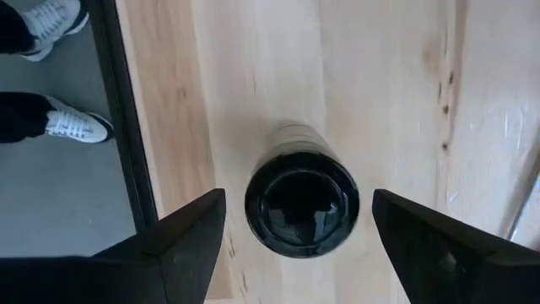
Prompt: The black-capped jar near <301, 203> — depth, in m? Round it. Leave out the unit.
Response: 0.10

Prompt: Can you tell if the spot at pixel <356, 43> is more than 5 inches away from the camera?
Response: yes

